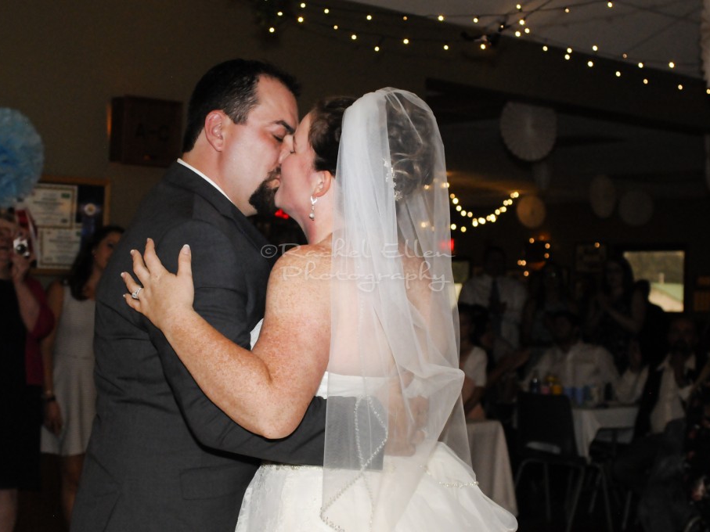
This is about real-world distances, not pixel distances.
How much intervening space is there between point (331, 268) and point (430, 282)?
270mm

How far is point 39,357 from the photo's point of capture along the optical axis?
392 cm

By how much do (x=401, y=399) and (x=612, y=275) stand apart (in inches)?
221

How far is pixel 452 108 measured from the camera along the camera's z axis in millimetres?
8509

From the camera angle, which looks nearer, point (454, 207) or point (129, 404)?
point (129, 404)

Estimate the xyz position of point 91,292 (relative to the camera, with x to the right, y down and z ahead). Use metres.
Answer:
(-1.21, 0.12, 4.36)

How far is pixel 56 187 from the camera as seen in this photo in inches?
175

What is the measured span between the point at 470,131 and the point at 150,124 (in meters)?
5.63

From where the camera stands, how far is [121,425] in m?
1.75

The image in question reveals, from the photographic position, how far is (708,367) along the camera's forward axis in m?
4.31

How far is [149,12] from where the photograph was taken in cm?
466

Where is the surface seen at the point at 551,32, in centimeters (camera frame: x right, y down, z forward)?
(121, -144, 587)

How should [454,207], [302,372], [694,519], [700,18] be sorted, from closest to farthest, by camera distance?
[302,372]
[694,519]
[700,18]
[454,207]

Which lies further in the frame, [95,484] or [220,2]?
[220,2]

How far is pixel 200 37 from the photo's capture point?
4843 mm

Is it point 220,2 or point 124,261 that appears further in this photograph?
point 220,2

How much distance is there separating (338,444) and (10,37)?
324 centimetres

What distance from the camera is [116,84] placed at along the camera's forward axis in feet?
15.1

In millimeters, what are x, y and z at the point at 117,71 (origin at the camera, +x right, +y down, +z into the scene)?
(-1150, -940, 4588)

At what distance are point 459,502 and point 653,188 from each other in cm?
1365

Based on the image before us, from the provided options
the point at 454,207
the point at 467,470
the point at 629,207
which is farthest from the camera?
the point at 454,207

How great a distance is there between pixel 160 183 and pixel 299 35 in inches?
138

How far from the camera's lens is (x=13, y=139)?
4108 mm
